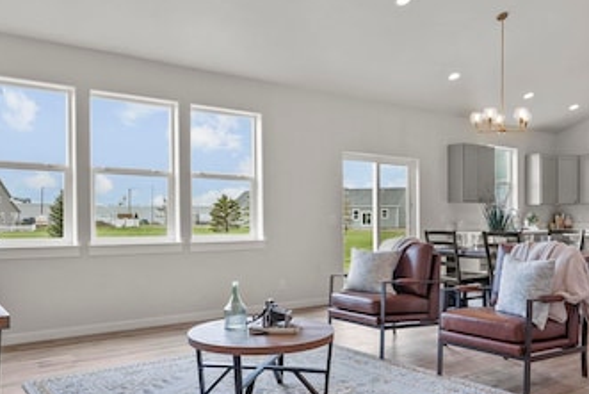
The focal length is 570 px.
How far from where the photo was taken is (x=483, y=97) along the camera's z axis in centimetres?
817

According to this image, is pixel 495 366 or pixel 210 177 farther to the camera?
pixel 210 177

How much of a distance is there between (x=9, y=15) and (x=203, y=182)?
7.70ft

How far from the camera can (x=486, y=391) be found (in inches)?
137

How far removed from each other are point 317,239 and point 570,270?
374 centimetres

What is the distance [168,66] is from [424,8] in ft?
8.80

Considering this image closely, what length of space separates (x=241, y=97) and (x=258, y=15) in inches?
51.4

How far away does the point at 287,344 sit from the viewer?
3033mm

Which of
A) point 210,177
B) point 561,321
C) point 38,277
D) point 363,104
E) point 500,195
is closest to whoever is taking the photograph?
point 561,321

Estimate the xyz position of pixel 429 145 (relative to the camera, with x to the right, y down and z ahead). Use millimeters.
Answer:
(2031, -758, 8367)

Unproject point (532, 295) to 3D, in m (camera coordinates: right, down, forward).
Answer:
(1.55, 0.64, 3.53)

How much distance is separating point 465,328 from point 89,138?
12.8 feet

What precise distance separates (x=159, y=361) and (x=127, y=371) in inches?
12.9

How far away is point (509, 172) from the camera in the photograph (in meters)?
9.83

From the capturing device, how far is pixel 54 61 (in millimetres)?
5407

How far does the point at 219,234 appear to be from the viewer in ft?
21.0

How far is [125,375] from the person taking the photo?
406cm

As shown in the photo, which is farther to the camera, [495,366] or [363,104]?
[363,104]

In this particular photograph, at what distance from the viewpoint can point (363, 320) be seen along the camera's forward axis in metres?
4.48

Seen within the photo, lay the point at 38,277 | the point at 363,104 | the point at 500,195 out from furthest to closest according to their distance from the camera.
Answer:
the point at 500,195 → the point at 363,104 → the point at 38,277

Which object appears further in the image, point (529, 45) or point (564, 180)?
point (564, 180)

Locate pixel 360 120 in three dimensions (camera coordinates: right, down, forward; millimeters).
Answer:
(895, -1010, 7581)

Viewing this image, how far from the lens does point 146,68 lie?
19.4 feet
